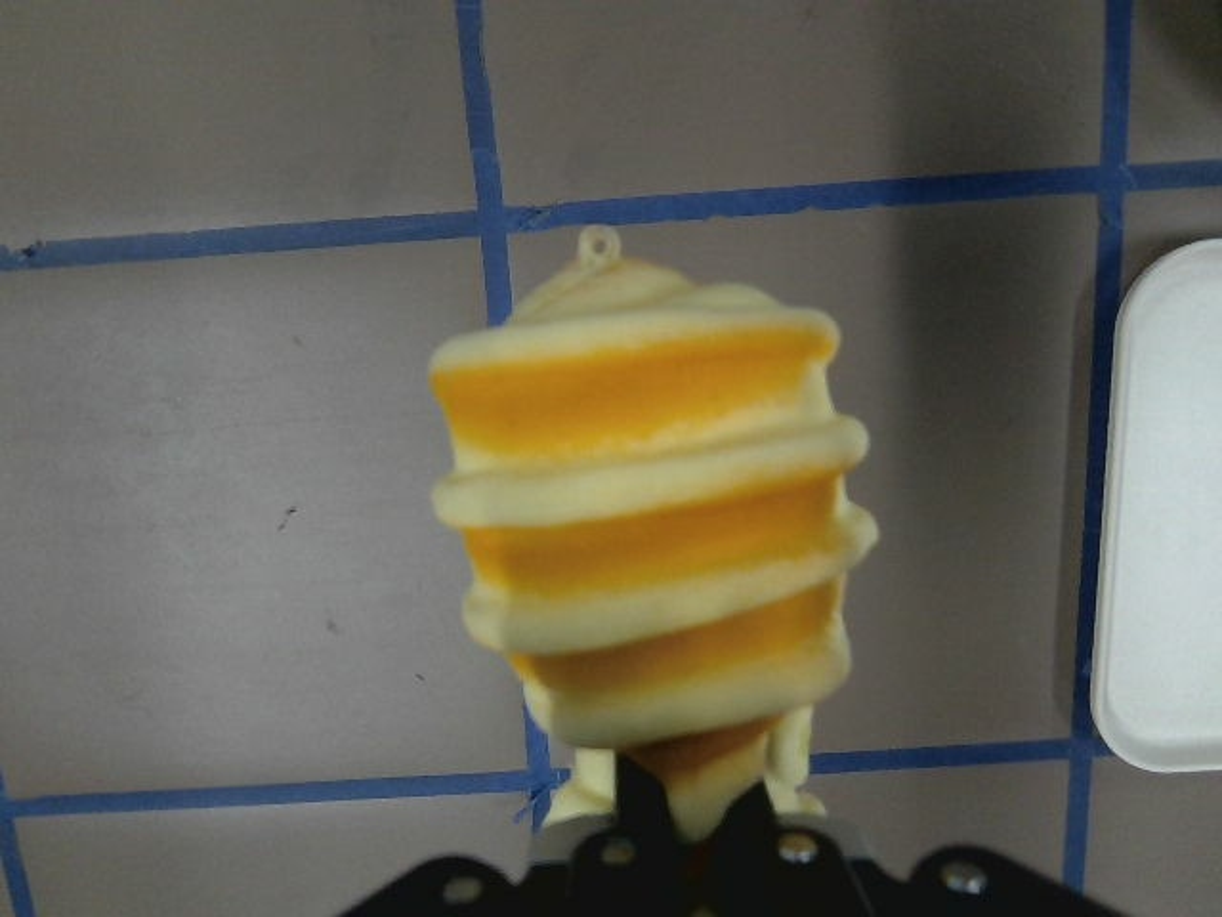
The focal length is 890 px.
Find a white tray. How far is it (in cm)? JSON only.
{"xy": [1156, 698], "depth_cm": 38.3}
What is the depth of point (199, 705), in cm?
38.9
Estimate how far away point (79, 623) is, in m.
0.38
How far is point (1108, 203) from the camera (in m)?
0.34
